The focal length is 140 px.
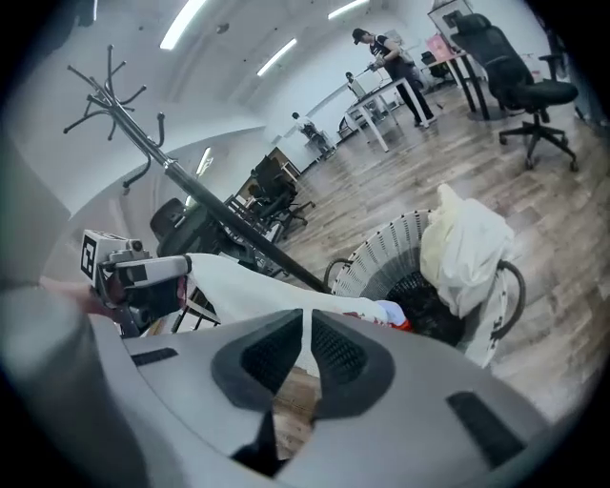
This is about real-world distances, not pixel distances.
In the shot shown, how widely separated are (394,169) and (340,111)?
3.852m

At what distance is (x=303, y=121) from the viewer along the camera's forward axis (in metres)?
3.241

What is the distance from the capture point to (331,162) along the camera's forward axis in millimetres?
3228

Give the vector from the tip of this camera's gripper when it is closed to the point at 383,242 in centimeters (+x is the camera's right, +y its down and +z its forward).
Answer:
(23.5, -4.8, 29.3)

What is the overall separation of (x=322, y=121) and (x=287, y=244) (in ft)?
14.012

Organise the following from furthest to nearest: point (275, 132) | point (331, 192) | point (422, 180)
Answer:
point (275, 132) → point (331, 192) → point (422, 180)

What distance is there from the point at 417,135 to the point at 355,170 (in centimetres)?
97.9

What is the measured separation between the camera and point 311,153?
450.6 centimetres

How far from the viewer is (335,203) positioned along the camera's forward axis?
65.62 inches

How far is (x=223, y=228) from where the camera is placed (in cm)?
105.4

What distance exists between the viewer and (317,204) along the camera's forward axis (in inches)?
79.91

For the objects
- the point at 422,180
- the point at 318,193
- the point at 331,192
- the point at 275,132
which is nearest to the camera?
the point at 422,180

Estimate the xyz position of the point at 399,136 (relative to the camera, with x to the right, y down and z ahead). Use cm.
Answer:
(135.9, -153.1, 161.4)

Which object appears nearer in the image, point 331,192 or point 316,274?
point 316,274

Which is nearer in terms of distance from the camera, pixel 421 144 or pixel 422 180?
pixel 422 180

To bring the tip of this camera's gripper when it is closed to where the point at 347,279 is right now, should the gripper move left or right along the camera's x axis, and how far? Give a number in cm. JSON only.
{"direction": "right", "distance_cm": 12.4}

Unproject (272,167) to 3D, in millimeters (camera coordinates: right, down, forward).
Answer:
(-523, -1103, 1979)

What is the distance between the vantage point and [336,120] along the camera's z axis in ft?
11.896

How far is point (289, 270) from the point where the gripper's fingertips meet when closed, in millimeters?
429

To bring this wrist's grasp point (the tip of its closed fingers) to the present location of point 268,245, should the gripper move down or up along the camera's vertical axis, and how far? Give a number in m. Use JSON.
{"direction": "up", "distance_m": 0.038}

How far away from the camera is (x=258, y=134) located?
4172mm

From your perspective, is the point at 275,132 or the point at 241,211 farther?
the point at 275,132

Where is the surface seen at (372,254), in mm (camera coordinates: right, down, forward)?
(196, 39, 411)

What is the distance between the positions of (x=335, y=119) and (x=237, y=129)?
2.904 meters

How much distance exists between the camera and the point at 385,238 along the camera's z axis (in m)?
0.393

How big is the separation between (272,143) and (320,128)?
5.706 ft

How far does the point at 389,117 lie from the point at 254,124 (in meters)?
3.700
